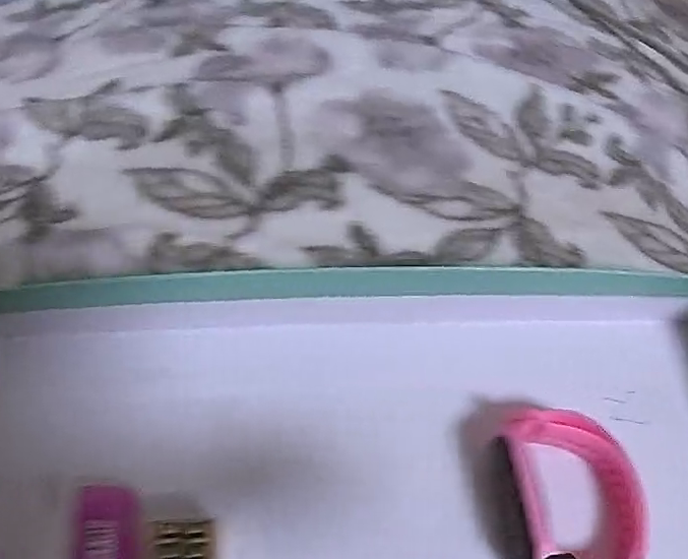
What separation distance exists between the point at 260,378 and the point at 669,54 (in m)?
0.341

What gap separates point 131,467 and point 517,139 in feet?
0.738

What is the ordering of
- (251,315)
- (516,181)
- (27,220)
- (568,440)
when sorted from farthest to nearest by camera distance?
1. (516,181)
2. (27,220)
3. (251,315)
4. (568,440)

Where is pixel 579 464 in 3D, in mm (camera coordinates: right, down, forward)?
(84, 62, 202)

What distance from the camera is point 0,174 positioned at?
0.863 ft

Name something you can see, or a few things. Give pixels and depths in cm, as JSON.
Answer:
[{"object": "pink wristband", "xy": [585, 486], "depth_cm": 19.8}, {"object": "teal-rimmed tray", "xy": [352, 282], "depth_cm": 20.9}]

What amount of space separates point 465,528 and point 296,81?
0.220 m

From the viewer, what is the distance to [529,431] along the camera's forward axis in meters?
0.189

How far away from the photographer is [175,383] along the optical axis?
20.8cm

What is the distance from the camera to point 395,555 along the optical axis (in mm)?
182

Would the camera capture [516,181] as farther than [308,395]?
Yes

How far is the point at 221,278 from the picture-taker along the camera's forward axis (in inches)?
7.97

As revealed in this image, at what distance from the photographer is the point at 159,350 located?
21.5cm

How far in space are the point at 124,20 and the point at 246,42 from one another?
0.080 meters

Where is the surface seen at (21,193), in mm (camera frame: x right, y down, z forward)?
(-145, -43, 258)

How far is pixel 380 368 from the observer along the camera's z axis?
21.7cm

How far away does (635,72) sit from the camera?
1.105ft

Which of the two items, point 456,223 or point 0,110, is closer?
point 456,223
